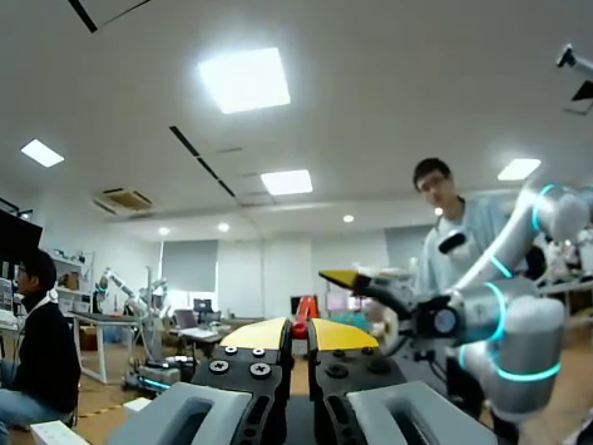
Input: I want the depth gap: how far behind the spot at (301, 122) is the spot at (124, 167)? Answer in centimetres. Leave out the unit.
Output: 47
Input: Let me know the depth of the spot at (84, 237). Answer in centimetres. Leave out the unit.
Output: 387
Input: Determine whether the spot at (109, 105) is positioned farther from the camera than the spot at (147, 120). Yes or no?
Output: No.
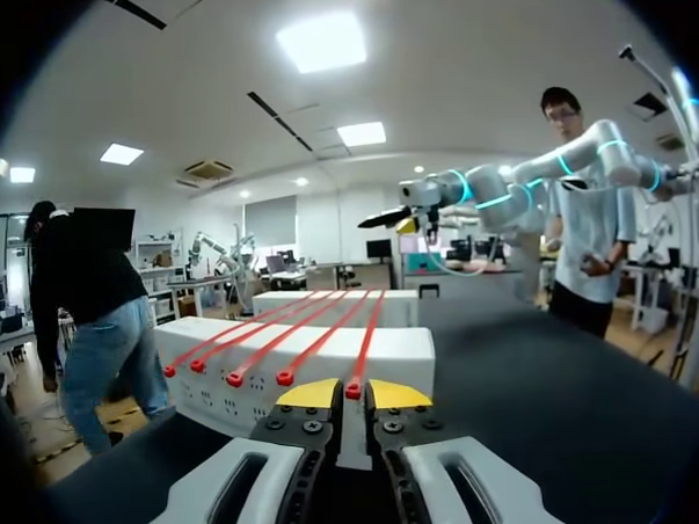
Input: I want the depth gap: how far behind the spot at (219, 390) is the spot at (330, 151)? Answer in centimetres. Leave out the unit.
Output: 352
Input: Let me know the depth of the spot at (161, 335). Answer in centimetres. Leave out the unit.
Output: 20
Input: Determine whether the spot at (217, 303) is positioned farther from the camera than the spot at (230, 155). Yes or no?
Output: Yes.
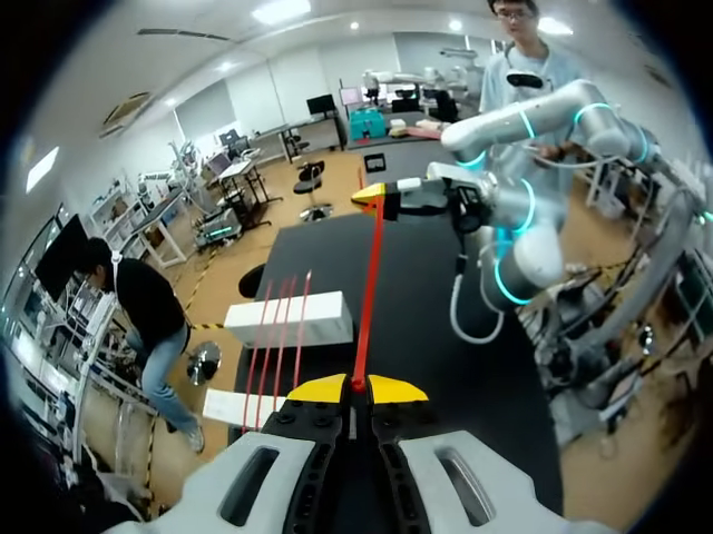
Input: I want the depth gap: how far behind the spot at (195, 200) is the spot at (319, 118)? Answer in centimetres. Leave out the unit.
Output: 140
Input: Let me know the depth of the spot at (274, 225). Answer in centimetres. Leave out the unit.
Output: 258
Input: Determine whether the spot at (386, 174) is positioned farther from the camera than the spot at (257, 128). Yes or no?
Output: No.
